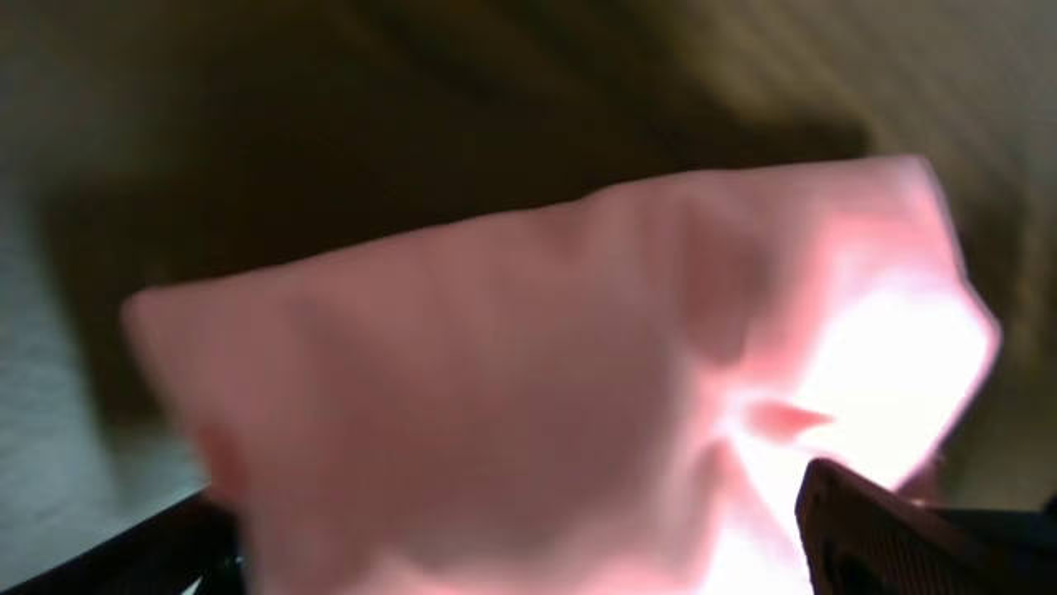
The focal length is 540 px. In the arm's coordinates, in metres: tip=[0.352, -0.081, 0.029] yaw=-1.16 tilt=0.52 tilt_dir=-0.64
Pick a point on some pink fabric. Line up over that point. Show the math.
Pink fabric: pixel (512, 404)
Spot straight below the gripper: (469, 422)
Error right in the picture ≈ 0.011 m
Error up in the picture ≈ 0.003 m
Picture right, in the arm's axes = (cos(yaw), sin(yaw)) = (cos(-1.16), sin(-1.16)) = (0.399, -0.917)
Picture up, in the arm's axes = (-sin(yaw), cos(yaw)) = (0.917, 0.399)
Move = error right × picture right + error up × picture up = 0.011 × (0.399, -0.917) + 0.003 × (0.917, 0.399) = (0.007, -0.009) m
New position = tip + move = (0.352, -0.081) + (0.007, -0.009) = (0.359, -0.090) m
Length of the move = √(0.007² + (-0.009)²) = 0.011 m
Already lined up (within 0.02 m)? 0.011 < 0.02, so yes
